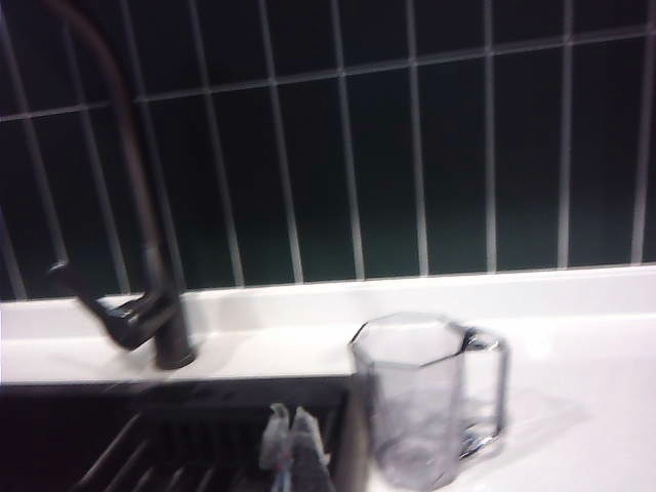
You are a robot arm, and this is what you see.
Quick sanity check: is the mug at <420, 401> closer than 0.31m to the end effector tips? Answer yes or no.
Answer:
yes
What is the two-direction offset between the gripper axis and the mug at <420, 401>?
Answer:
right: 0.061m / down: 0.158m
